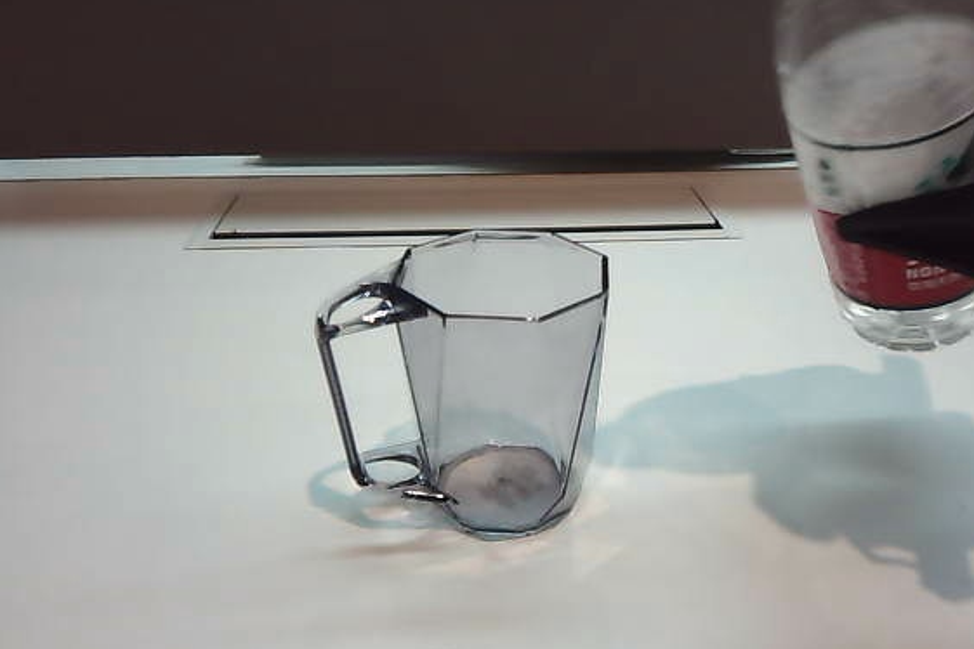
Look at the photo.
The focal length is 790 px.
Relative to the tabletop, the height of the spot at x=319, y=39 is 11.2 cm.
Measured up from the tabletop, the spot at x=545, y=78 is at 8.3 cm.
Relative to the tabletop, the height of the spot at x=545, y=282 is 8.7 cm.
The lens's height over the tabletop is 22.6 cm.
